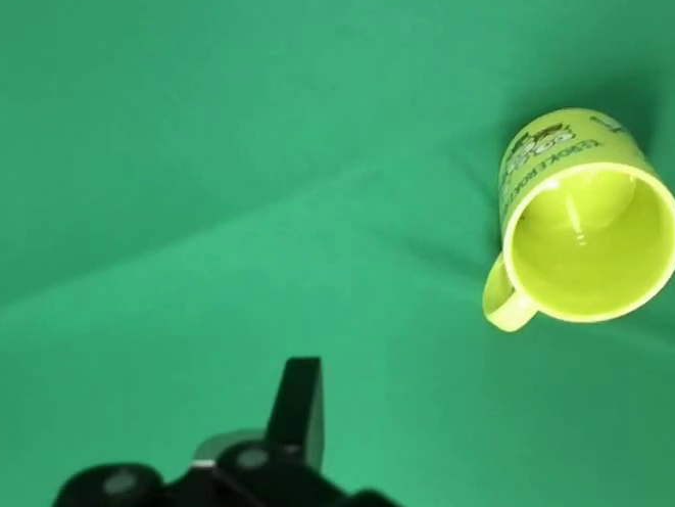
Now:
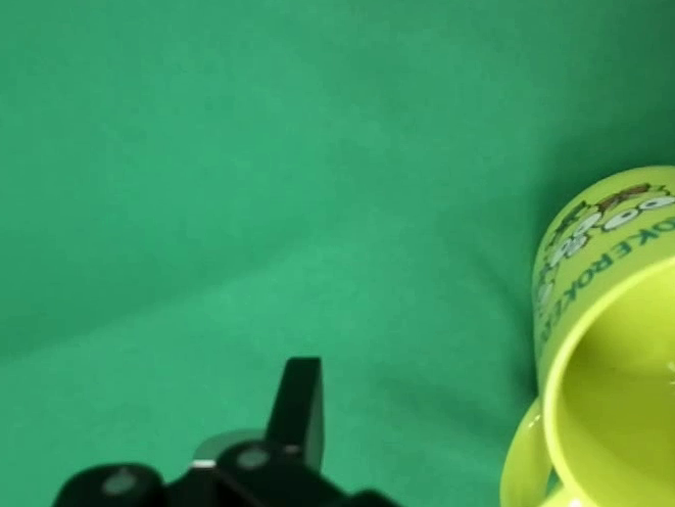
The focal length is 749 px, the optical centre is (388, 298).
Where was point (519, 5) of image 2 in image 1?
[487, 15]
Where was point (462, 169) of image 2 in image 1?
[455, 113]
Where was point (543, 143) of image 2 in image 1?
[504, 96]
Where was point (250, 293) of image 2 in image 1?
[324, 194]
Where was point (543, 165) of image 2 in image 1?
[504, 109]
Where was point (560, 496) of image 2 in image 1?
[514, 296]
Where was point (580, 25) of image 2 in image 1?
[524, 26]
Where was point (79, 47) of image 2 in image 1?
[215, 44]
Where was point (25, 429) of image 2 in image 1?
[176, 287]
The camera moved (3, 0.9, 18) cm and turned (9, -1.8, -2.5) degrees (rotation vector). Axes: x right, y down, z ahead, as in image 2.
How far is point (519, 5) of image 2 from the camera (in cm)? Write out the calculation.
Match in image 1: (487, 15)
Lens distortion: small
Without the rotation = (487, 15) rotated by (-9, 1.8, 2.5) degrees = (515, 147)
Parallax in y = 147 - 5 = 142 px
Pixels from centre = 147 - 298 = -151 px
Depth = (focal length × move down - pixels from centre × move ahead) / parallax = (749 × 0.9 - (-151) × 18) / 142 = (674.1 - (-2718)) / 142 = 3392.1 / 142 = 23.9 cm
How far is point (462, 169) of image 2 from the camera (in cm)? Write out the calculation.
Match in image 1: (455, 113)
Lens distortion: small
Without the rotation = (455, 113) rotated by (-9, 1.8, 2.5) degrees = (482, 237)
Parallax in y = 237 - 169 = 68 px
Pixels from centre = 237 - 298 = -61 px
Depth = (focal length × move down - pixels from centre × move ahead) / parallax = (749 × 0.9 - (-61) × 18) / 68 = (674.1 - (-1098)) / 68 = 1772.1 / 68 = 26.1 cm
